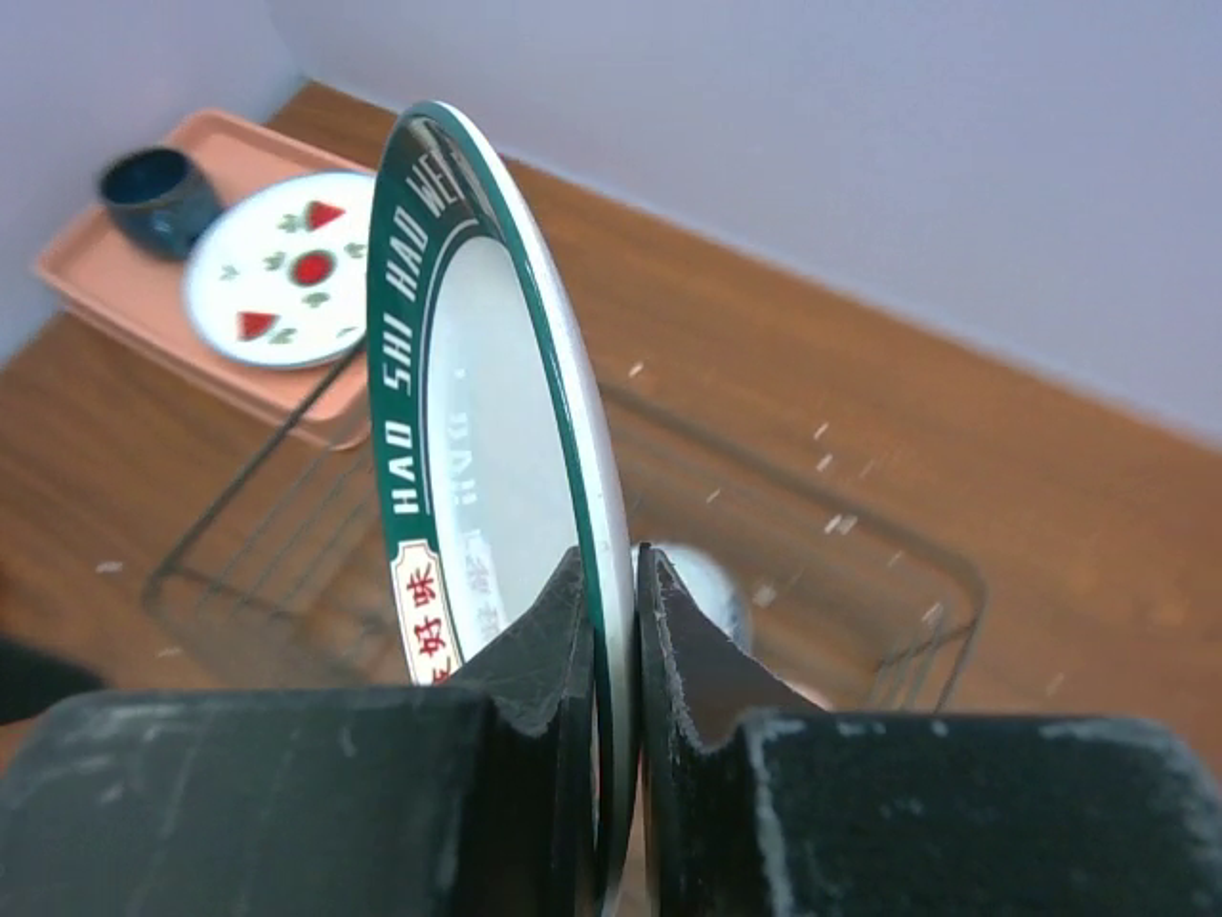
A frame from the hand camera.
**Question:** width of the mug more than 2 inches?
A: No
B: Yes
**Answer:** B

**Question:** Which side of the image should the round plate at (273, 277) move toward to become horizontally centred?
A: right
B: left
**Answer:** A

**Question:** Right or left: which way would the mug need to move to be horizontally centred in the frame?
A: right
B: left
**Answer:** A

